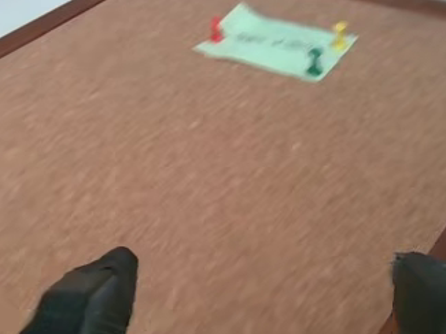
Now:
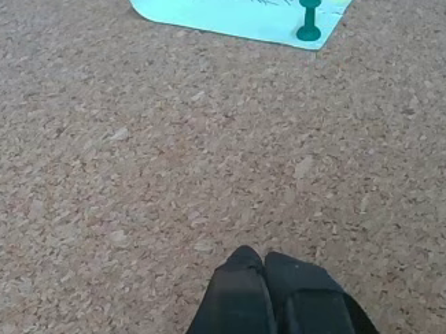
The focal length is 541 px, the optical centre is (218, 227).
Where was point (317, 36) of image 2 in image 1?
[319, 73]
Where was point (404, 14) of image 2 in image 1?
[377, 62]
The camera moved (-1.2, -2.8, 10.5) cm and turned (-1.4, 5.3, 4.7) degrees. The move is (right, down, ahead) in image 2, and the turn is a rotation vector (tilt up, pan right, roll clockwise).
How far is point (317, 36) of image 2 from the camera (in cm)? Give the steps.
In image 1: (319, 73)
Lens distortion: small
Corrected for the turn = (319, 73) rotated by (1.4, -5.3, -4.7) degrees = (255, 55)
Shift in x = 255 − 317 = -62 px
Pixels from centre = 255 − 218 = 37 px
Depth = (focal length × move right − pixels from centre × move ahead) / shift = (541 × (-1.2) − 37 × 10.5) / (-62) = (-649.2 − 388.5) / (-62) = -1037.7 / (-62) = 16.7 cm
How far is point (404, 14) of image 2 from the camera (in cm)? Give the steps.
In image 1: (377, 62)
Lens distortion: small
Corrected for the turn = (377, 62) rotated by (1.4, -5.3, -4.7) degrees = (311, 41)
Shift in x = 311 − 404 = -93 px
Pixels from centre = 311 − 218 = 93 px
Depth = (focal length × move right − pixels from centre × move ahead) / shift = (541 × (-1.2) − 93 × 10.5) / (-93) = (-649.2 − 976.5) / (-93) = -1625.7 / (-93) = 17.5 cm
